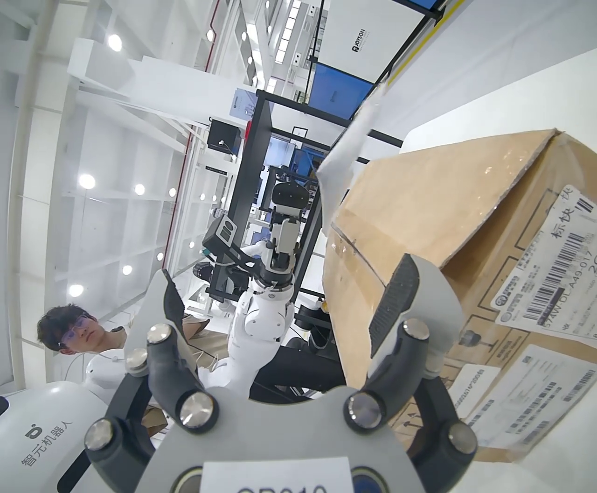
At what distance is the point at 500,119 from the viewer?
1.060 ft

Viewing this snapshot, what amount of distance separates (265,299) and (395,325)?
0.325 metres

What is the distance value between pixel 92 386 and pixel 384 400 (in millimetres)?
613

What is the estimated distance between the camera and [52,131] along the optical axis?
3039mm

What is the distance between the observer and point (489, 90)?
3.883 feet

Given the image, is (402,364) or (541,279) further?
(541,279)

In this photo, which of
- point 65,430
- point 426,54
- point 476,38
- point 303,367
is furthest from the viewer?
point 426,54

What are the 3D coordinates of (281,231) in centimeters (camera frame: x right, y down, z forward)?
(-2.0, -1.7, 34.1)

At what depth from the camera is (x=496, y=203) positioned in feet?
0.396

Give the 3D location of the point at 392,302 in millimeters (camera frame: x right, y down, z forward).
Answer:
(39, 23, 89)

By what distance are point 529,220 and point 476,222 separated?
0.025 meters

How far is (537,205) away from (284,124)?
13.184 ft

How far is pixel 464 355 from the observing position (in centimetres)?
14.1

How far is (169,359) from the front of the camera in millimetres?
68

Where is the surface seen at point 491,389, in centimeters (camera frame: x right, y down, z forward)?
(13.9, 10.2, 15.0)

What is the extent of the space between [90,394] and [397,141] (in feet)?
3.592

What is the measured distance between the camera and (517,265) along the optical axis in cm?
12.2

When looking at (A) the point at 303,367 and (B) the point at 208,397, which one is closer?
(B) the point at 208,397

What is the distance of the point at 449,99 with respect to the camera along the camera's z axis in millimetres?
1553

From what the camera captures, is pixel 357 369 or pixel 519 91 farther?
pixel 519 91

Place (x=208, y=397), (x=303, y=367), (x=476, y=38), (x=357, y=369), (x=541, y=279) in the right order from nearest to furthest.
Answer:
(x=208, y=397)
(x=541, y=279)
(x=357, y=369)
(x=303, y=367)
(x=476, y=38)

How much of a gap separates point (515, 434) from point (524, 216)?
0.611 feet

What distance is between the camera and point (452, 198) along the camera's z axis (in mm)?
157
